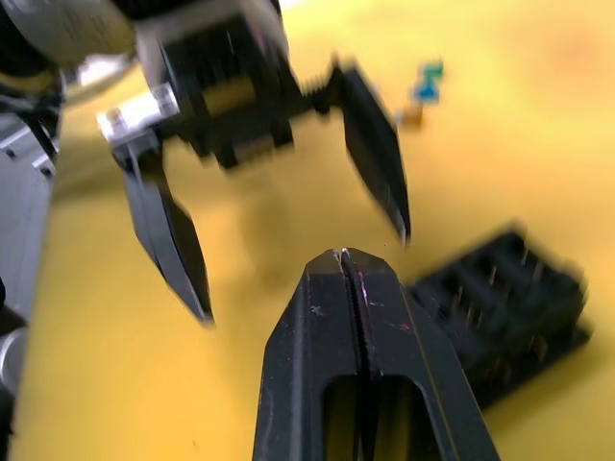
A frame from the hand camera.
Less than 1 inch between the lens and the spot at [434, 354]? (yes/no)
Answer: No.
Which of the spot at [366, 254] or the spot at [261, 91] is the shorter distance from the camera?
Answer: The closer one is the spot at [366, 254].
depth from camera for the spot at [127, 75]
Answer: The spot at [127, 75] sits about 15.9 inches away.
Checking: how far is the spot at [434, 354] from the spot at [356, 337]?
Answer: About 0.5 inches apart.
